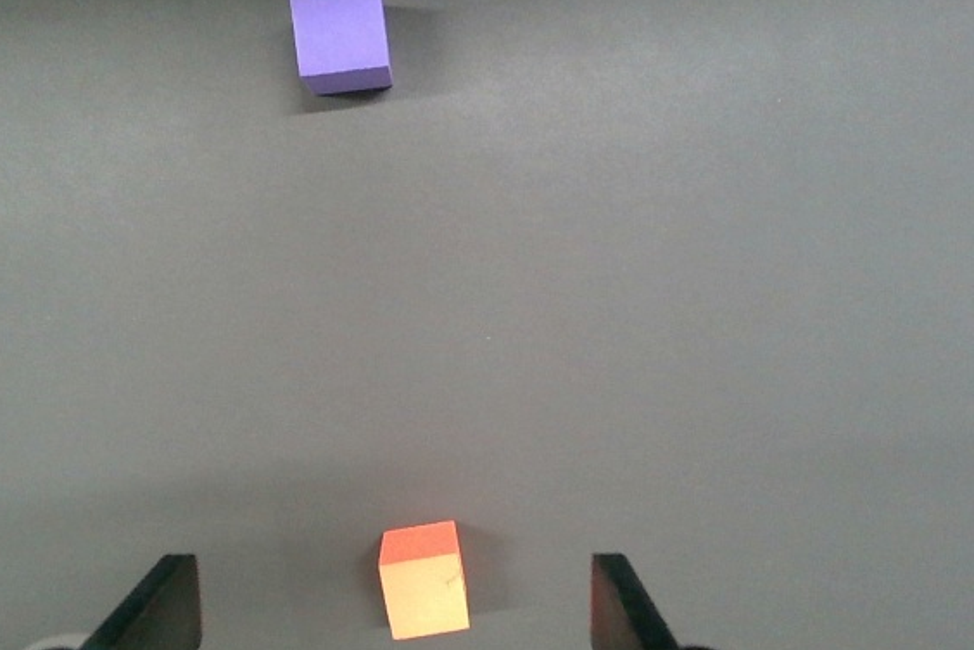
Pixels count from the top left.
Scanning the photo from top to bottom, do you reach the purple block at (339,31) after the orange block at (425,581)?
no
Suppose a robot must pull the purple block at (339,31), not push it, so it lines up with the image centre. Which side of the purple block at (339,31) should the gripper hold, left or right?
right
